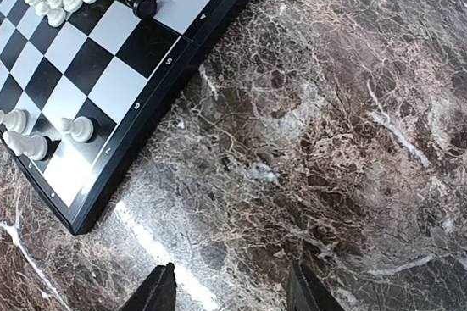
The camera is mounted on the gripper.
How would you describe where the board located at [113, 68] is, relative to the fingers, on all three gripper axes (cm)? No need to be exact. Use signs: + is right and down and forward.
(-7, -5, 11)
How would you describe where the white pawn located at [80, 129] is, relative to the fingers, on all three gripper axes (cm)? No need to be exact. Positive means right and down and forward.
(-9, -2, 8)
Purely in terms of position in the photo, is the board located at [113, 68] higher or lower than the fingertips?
higher
